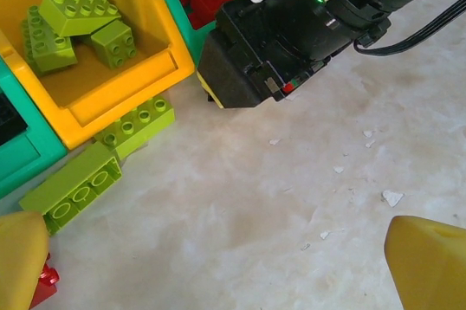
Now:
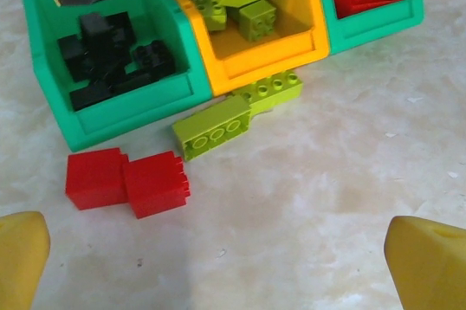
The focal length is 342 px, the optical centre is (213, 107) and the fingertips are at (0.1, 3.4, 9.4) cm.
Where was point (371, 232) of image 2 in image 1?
[268, 260]
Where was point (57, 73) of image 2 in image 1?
out of view
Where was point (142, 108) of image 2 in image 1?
out of view
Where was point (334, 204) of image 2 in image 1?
[227, 239]
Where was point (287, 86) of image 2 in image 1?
[155, 115]
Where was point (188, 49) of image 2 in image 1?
[18, 105]
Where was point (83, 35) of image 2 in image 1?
out of view
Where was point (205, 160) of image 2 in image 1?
[75, 227]
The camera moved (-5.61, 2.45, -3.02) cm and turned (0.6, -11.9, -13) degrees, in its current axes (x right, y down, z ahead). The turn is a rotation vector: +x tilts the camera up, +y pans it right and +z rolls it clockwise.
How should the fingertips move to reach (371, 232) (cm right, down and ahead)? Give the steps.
Match in image 1: (268, 260)
Lens distortion: small
With the camera's turn undone = (268, 260) rotated by (-0.6, 11.9, 13) degrees = (305, 289)
Shift in x = 305 - 371 = -66 px
Pixels from centre = 305 - 213 = 92 px
Depth = (focal length * move right - pixels from centre * move ahead) / shift = (342 * (-5.61) - 92 * (-3.02)) / (-66) = (-1918.62 - (-277.84)) / (-66) = -1640.78 / (-66) = 24.9 cm
Right of the camera ≈ 11.6 cm
Down from the camera ≈ 9.2 cm
Offset = (right, down, depth) - fingertips = (11.6, 9.2, 24.9) - (0.1, 3.4, 9.4) = (11.5, 5.8, 15.5) cm
Between the fingers? no
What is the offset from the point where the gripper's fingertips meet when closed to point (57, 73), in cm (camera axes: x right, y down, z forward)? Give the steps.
Match in image 1: out of view, so can't triangulate
Depth ≈ 26.5 cm
Right of the camera = (x - centre x) * depth / focal length = (57 - 213) * 26.5 / 342 = -12.1 cm
Down from the camera = (y - centre y) * depth / focal length = (73 - 107) * 26.5 / 342 = -2.6 cm
Offset = (right, down, depth) - fingertips = (-12.1, -2.6, 26.5) - (0.1, 3.4, 9.4) = (-12.2, -6.0, 17.1) cm
Between the fingers? no
